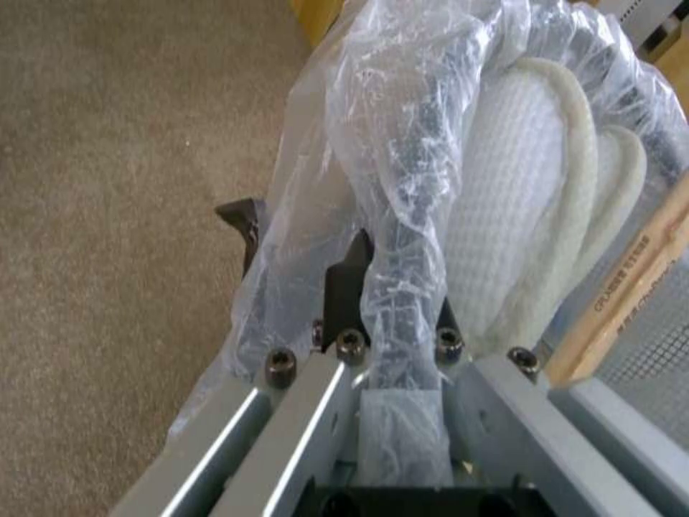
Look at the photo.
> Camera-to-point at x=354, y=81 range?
11.7 cm
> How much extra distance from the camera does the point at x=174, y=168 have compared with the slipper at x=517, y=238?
34.0 cm
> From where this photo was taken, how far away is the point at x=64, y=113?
44.7 cm
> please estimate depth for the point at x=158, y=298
40.6 cm
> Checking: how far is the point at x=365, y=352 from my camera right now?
10.2 cm
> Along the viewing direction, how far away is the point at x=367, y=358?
10.0 cm
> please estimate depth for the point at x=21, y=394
32.3 cm
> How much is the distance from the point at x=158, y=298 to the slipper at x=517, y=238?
39.0 cm
